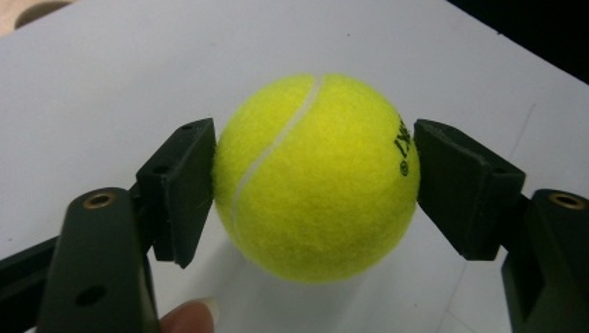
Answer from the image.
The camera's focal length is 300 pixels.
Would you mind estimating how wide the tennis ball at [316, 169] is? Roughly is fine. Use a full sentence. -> To fit around the tennis ball at [316, 169], the fingers should spread 7 centimetres.
